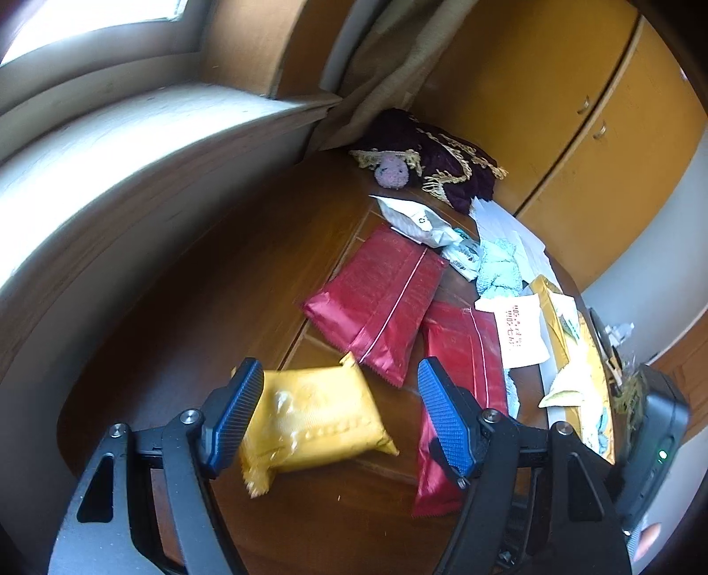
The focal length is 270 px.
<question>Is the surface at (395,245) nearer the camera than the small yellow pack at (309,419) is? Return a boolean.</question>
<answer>false</answer>
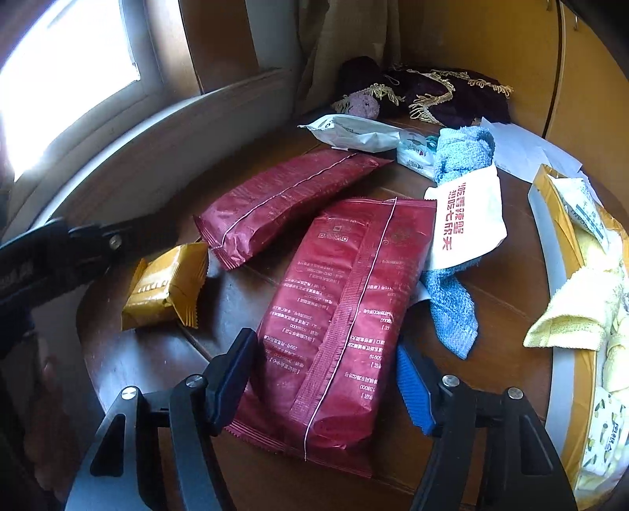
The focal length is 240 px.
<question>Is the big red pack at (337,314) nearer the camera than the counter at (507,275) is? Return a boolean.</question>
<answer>true</answer>
